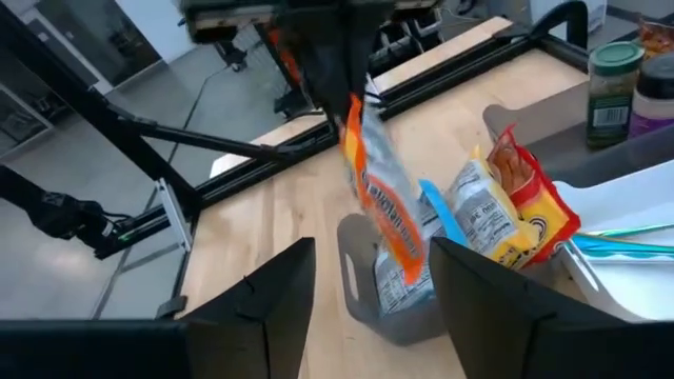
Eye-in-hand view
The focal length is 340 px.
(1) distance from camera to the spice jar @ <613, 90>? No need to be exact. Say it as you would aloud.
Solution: thirty-five centimetres
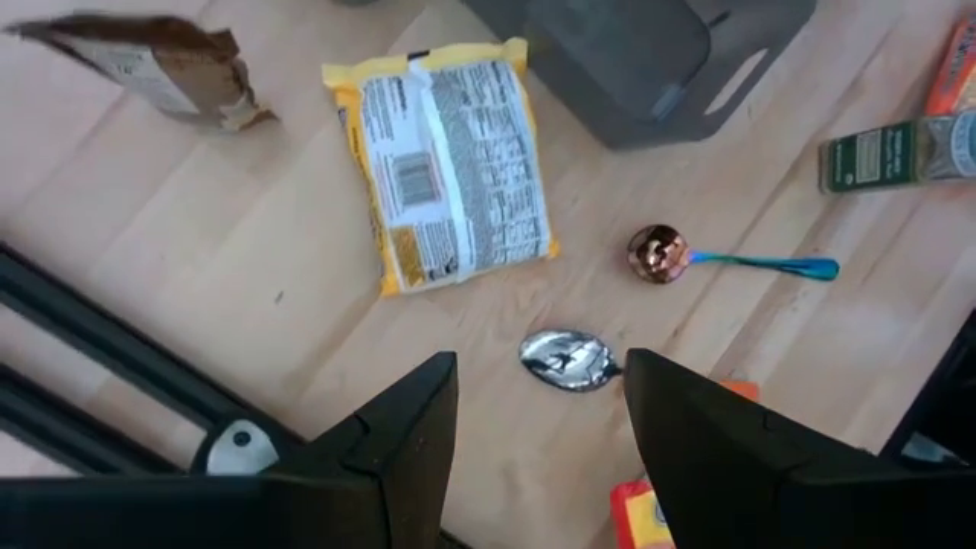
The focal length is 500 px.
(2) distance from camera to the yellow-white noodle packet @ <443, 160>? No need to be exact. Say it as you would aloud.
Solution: twenty-nine centimetres
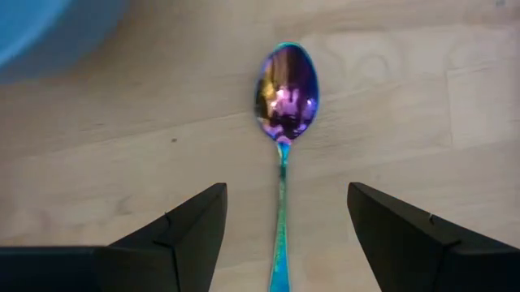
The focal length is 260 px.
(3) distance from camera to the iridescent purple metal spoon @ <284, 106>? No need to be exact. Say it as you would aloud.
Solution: fourteen centimetres
